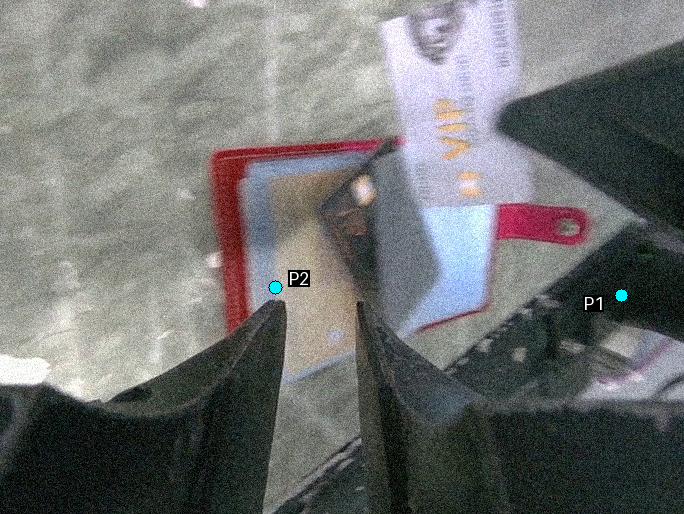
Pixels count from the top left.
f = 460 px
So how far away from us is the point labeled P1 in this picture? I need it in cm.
Depth: 34.9cm.
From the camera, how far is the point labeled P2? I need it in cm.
Roughly 20.2cm.
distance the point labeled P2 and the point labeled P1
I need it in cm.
That's roughly 28.2cm.
